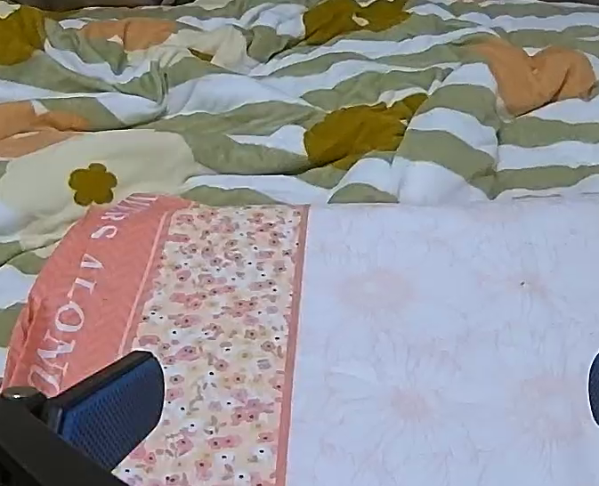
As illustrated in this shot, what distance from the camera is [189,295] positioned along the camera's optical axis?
1.515ft

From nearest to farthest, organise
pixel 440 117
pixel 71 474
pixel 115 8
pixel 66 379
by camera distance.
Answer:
pixel 71 474, pixel 66 379, pixel 440 117, pixel 115 8

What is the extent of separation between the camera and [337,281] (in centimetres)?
46.2

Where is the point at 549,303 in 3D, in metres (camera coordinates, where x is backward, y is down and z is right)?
(-0.424, 0.043, 0.167)

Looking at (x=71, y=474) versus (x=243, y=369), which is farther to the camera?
(x=243, y=369)

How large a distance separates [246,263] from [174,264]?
2.11 inches

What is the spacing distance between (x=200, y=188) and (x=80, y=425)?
0.782 meters

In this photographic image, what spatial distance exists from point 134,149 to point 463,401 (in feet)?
2.183

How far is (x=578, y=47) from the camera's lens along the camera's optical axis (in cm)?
108.6

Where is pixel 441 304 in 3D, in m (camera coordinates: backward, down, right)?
(-0.434, 0.042, 0.093)

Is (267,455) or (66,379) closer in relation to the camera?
(267,455)

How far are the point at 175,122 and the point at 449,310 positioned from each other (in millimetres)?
680

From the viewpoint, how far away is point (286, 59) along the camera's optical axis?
1181 millimetres

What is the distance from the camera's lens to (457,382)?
1.260ft

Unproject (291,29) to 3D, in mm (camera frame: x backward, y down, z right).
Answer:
(-1247, -412, -21)

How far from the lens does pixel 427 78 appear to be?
1045 mm

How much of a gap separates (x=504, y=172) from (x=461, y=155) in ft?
0.307

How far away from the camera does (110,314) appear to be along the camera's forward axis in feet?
1.477

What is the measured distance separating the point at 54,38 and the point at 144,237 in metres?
0.772

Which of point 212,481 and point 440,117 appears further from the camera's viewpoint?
point 440,117

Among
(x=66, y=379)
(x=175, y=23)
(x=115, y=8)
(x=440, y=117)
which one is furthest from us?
(x=115, y=8)

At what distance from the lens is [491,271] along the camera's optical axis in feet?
1.491

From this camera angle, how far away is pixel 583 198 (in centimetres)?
51.3
